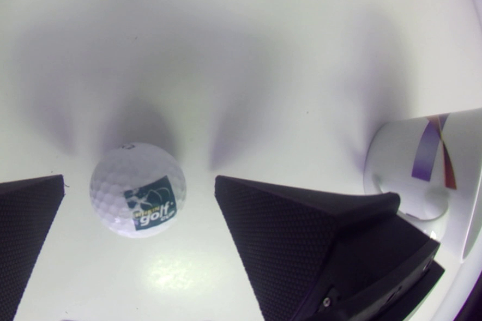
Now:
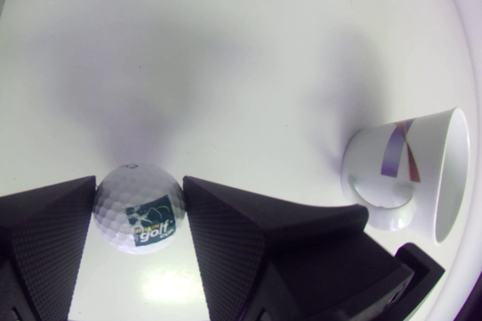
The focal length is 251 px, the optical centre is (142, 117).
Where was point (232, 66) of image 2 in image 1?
[247, 41]
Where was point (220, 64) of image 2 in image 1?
[233, 38]
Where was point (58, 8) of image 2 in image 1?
out of view
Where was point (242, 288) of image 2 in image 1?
on the gripper
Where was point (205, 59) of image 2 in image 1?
[216, 31]
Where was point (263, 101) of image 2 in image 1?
[282, 83]
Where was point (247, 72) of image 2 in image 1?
[265, 49]
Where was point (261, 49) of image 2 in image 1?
[280, 24]
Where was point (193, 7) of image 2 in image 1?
out of view
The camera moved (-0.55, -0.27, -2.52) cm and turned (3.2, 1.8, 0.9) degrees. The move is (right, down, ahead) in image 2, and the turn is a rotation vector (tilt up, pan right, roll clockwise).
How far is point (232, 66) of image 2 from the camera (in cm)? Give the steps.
Same point in image 1: (247, 41)
Lens distortion: too large to triangulate
Estimated depth ≈ 15.8 cm
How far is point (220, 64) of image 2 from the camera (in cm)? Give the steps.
Same point in image 1: (233, 38)
Lens distortion: too large to triangulate
Estimated depth ≈ 15.8 cm
